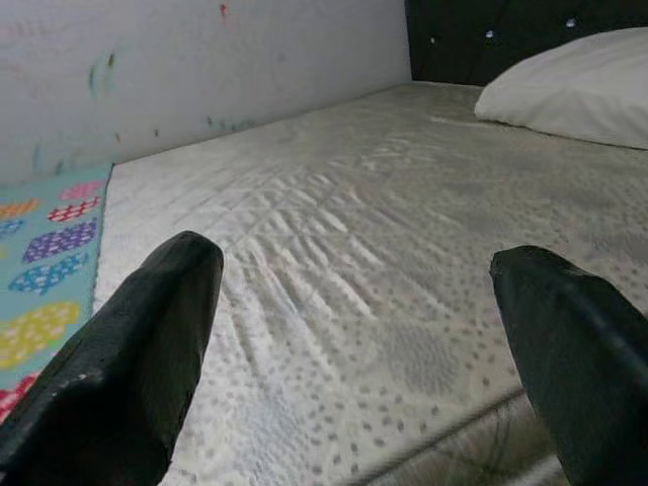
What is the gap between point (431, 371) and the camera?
1.257ft

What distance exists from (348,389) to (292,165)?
710mm

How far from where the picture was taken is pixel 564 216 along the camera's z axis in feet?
1.900

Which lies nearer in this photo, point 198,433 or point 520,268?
point 520,268

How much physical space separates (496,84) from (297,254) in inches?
28.92

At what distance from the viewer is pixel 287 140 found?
125.1 cm

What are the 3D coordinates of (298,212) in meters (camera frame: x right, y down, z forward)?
(-0.045, -0.048, 0.755)

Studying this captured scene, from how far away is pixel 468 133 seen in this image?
100.2cm

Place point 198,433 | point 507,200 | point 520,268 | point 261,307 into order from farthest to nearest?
1. point 507,200
2. point 261,307
3. point 198,433
4. point 520,268

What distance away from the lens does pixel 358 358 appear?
0.413m

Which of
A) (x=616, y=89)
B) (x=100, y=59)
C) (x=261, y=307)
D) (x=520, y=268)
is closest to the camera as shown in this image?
(x=520, y=268)

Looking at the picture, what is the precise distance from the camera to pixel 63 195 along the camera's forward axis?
43.80 inches

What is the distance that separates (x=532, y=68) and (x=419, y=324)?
2.625 ft

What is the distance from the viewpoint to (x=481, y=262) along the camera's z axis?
515 millimetres

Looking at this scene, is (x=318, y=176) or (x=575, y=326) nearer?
(x=575, y=326)

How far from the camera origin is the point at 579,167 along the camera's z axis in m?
0.717

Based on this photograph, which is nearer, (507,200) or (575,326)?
(575,326)

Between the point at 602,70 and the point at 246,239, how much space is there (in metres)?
0.740

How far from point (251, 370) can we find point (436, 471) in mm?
202

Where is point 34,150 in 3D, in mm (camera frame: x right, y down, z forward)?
(-890, -273, 1276)

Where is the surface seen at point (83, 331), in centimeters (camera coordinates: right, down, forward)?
(-3.6, 1.4, 6.3)

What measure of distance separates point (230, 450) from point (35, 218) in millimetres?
915

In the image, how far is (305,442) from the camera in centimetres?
34.4
